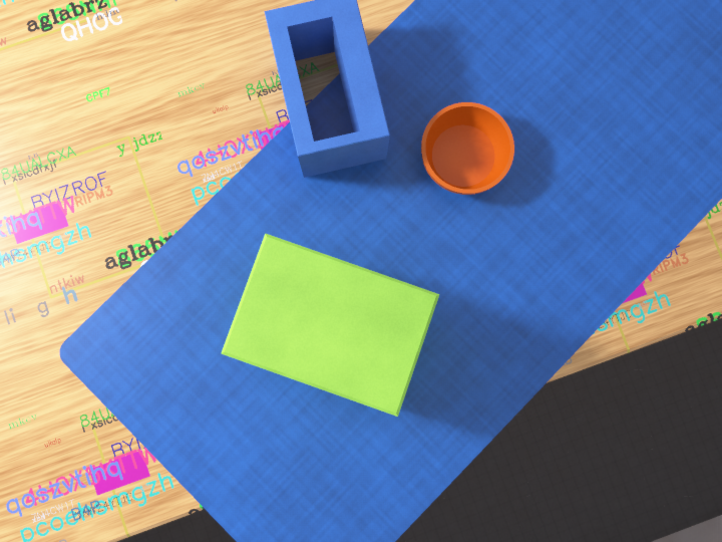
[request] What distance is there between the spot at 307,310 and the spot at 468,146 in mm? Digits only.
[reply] 154
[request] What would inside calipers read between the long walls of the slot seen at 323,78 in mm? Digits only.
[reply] 25
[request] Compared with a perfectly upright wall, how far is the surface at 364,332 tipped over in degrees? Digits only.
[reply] 90
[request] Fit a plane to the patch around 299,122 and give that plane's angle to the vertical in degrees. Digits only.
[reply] 90
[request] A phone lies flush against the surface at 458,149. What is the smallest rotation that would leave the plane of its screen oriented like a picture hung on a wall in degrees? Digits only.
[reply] 90
